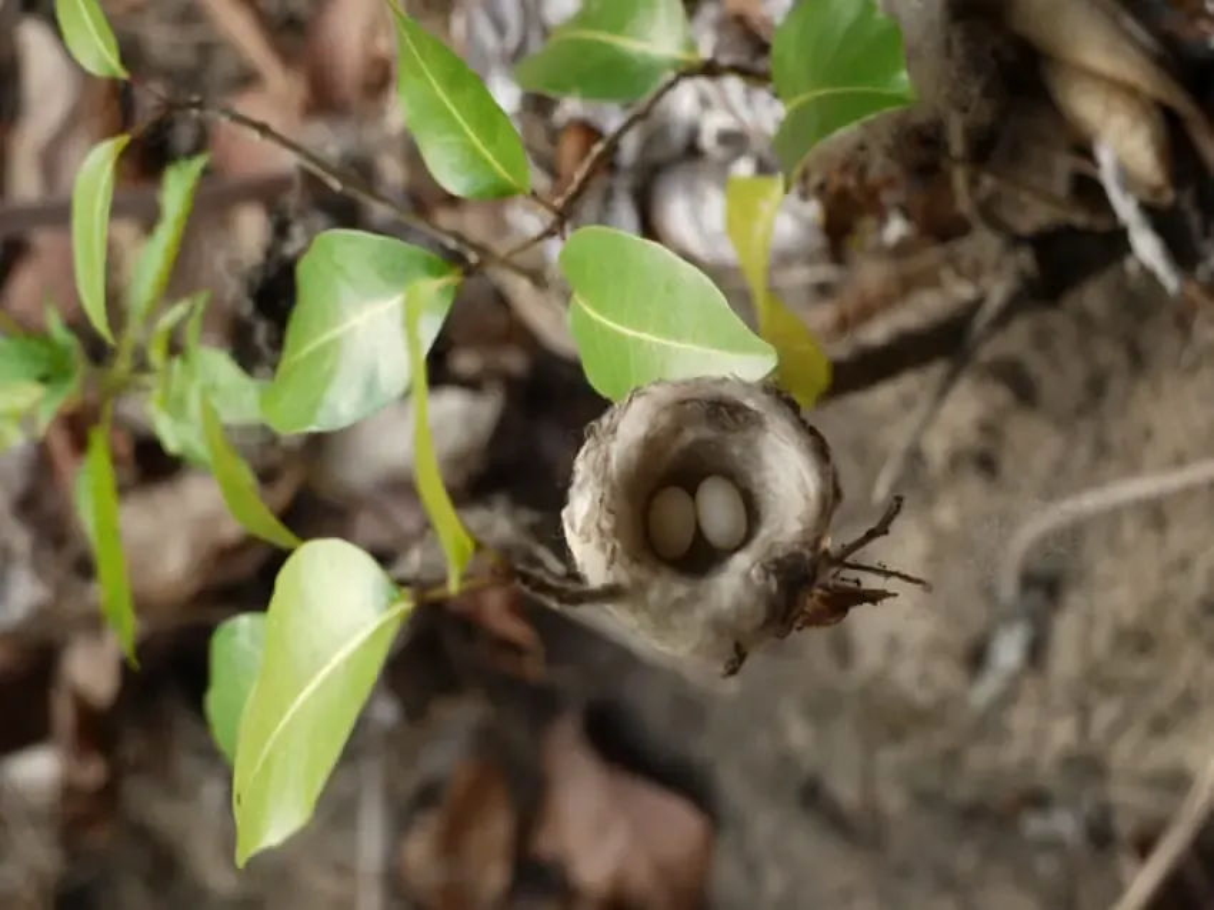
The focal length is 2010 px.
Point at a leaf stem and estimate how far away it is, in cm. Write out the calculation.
Location: (617, 136)
Opposite edges: (503, 253), (723, 62)
Span in the image = √((723 - 503)² + (253 - 62)²) = 291 px
Real span ≈ 4.9 cm
Depth = focal length · real span / span in the image = 2010 · 4.9 / 291 = 33.8 cm
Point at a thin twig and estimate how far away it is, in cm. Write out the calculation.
Location: (346, 182)
Opposite edges: (160, 99), (532, 276)
Span in the image = √((532 - 160)² + (276 - 99)²) = 412 px
Real span ≈ 7.4 cm
Depth = focal length · real span / span in the image = 2010 · 7.4 / 412 = 36.1 cm
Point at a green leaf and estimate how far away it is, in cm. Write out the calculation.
Location: (309, 687)
Opposite edges: (240, 863), (352, 546)
Span in the image = √((352 - 240)² + (863 - 546)²) = 336 px
Real span ≈ 5.3 cm
Depth = focal length · real span / span in the image = 2010 · 5.3 / 336 = 31.7 cm
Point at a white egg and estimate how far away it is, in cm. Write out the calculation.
Location: (720, 513)
Opposite edges: (711, 476), (730, 549)
Span in the image = √((730 - 711)² + (549 - 476)²) = 75 px
Real span ≈ 1.1 cm
Depth = focal length · real span / span in the image = 2010 · 1.1 / 75 = 29.5 cm
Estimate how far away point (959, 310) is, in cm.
44.8
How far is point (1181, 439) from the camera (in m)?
0.475
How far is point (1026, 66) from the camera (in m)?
0.394
